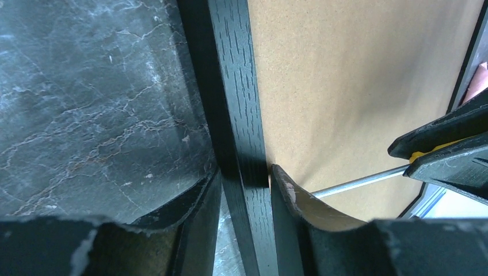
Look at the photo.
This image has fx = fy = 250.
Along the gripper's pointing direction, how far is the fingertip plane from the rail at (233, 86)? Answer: approx. 1.2 cm
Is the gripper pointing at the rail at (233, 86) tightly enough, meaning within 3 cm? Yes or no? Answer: no
